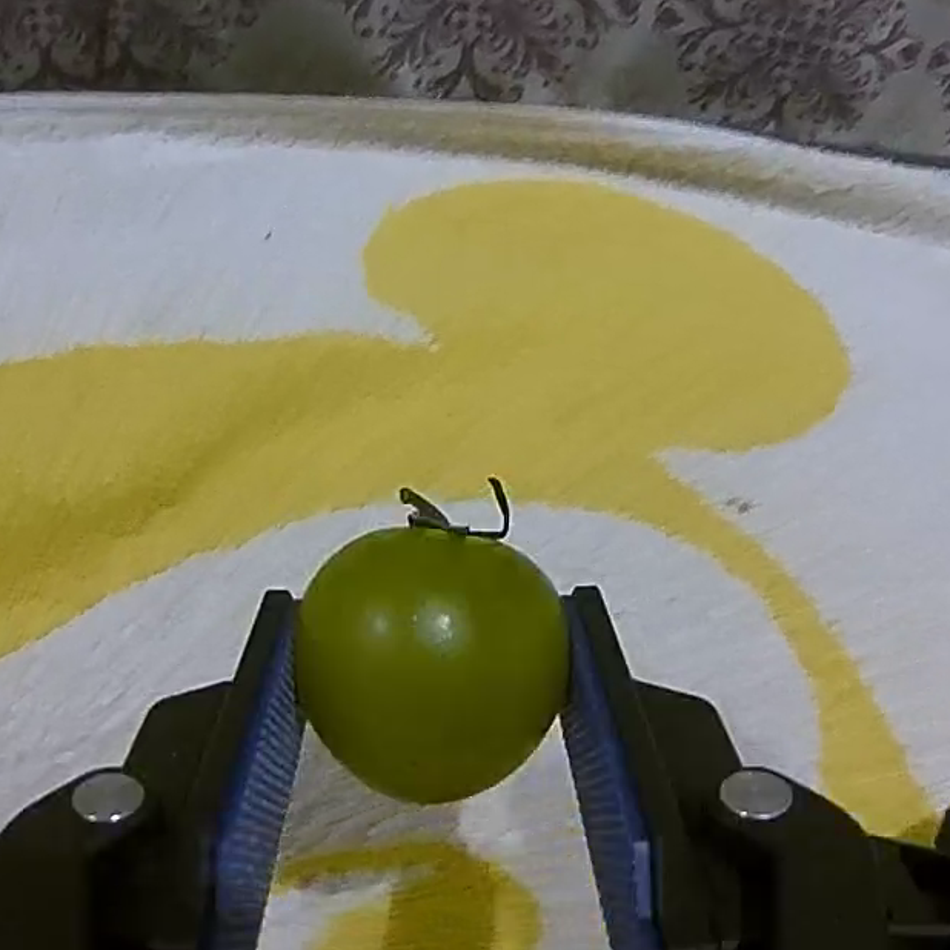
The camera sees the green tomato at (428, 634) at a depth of 4 inches.
